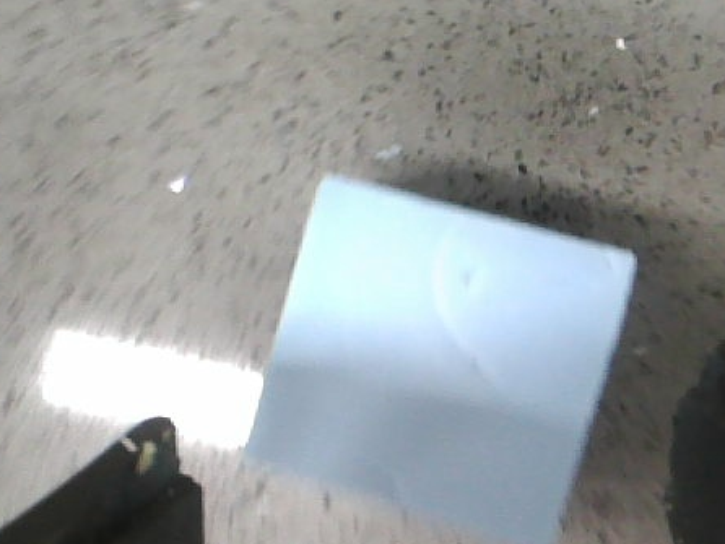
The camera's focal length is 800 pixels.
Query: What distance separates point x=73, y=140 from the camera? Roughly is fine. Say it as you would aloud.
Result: two hundred twelve millimetres
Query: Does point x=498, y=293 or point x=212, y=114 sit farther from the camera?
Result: point x=212, y=114
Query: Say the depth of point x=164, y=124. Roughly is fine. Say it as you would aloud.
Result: two hundred nine millimetres
